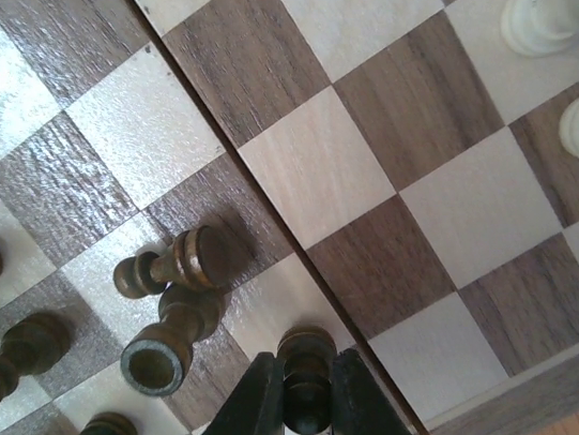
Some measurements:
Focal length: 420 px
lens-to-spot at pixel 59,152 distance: 107 mm
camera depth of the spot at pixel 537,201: 101 mm
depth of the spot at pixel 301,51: 97 mm
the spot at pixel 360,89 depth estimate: 98 mm
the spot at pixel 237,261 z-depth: 111 mm
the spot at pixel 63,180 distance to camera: 109 mm
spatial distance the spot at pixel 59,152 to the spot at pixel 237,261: 53 mm
